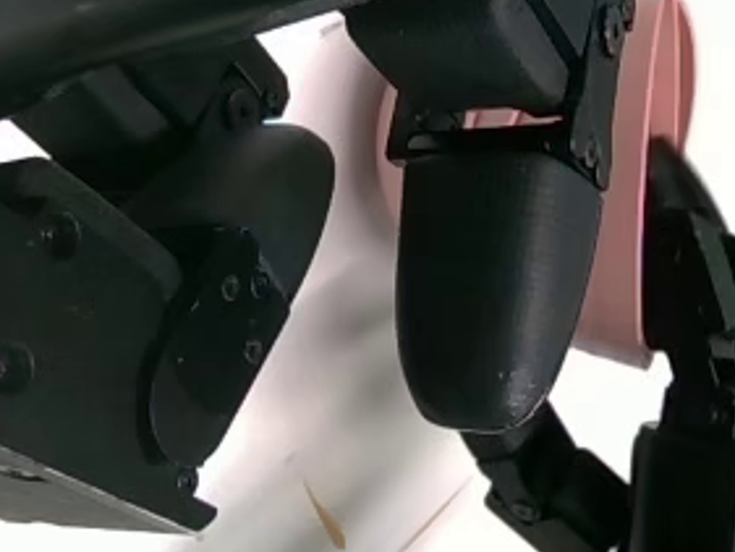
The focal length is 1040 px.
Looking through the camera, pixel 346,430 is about 39.3 cm away.
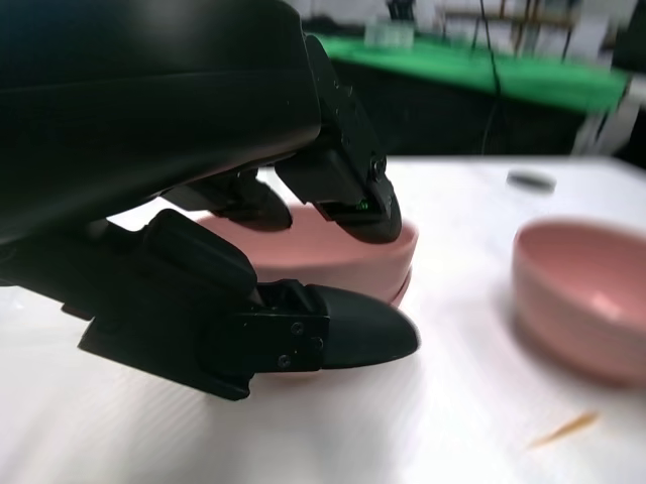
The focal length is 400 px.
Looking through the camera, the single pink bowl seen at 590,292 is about 29.1 cm away.
